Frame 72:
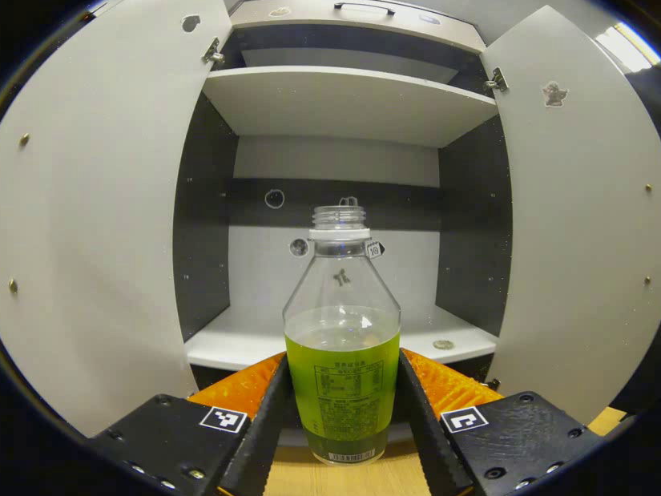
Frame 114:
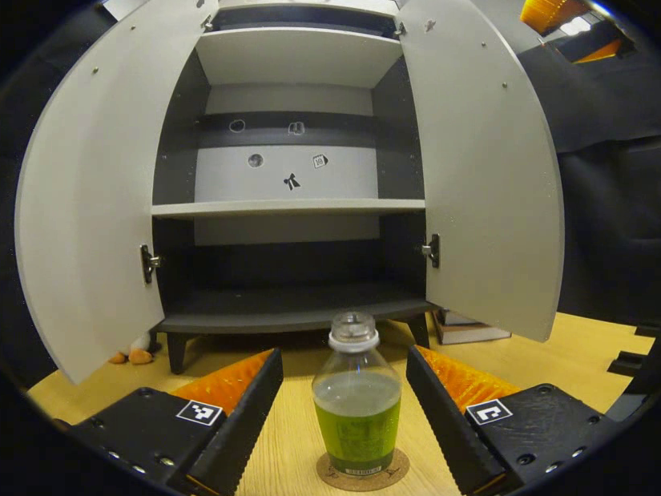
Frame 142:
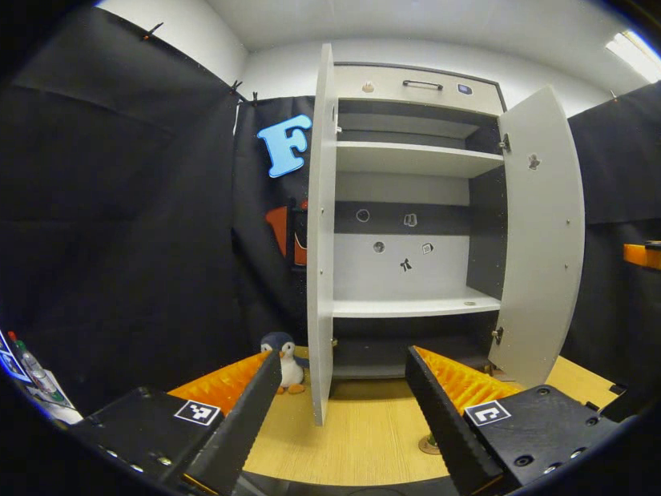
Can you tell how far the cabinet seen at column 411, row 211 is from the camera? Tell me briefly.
Its depth is about 32.3 in.
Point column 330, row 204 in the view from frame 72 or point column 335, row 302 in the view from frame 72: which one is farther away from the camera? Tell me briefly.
The farther one is point column 330, row 204 in the view from frame 72.
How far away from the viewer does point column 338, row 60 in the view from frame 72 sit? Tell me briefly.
It's about 15.9 in away.
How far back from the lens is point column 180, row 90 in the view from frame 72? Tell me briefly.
The depth is 8.4 in.
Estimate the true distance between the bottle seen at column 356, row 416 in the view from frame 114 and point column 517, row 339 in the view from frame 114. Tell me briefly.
Best guess: 20.3 in.
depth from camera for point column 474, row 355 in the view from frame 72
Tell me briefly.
Depth: 12.3 in.
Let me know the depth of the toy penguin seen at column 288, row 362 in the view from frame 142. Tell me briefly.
Roughly 28.4 in.
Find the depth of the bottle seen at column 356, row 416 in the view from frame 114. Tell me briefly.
4.5 in.
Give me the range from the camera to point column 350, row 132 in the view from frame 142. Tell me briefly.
Maybe 31.7 in.
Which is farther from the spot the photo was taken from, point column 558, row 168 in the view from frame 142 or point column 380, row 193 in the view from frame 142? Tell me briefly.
Looks like point column 380, row 193 in the view from frame 142.
